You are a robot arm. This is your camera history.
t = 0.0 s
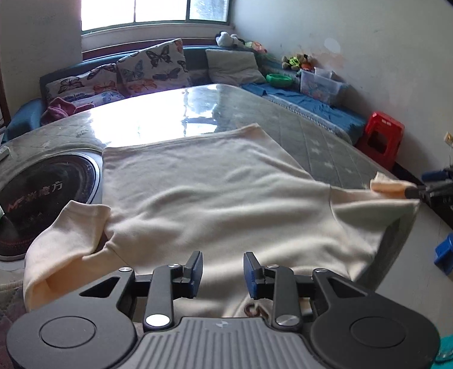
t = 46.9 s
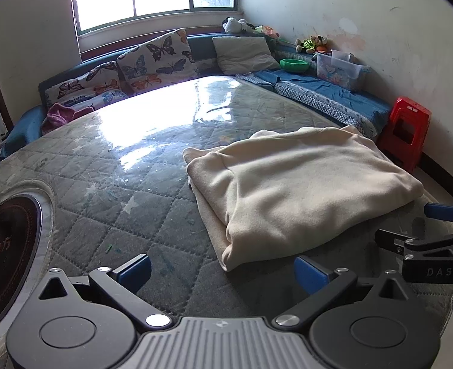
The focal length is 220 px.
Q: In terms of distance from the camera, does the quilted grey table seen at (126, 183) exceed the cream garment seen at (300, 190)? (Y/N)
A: Y
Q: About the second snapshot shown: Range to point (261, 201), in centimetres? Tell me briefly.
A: Estimated at 17 centimeters.
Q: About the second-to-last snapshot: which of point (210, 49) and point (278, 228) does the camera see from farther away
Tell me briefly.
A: Point (210, 49), I'd say.
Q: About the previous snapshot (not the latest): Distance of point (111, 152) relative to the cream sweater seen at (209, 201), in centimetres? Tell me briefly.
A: Just about 19 centimeters.
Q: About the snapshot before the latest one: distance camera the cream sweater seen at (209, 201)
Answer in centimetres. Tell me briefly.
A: About 25 centimeters from the camera.
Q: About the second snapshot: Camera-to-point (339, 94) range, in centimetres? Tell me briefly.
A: Roughly 140 centimeters from the viewpoint.
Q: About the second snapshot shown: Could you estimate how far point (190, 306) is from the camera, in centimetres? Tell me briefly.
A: Roughly 14 centimeters.
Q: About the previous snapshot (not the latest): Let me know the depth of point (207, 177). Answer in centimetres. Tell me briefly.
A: About 29 centimeters from the camera.
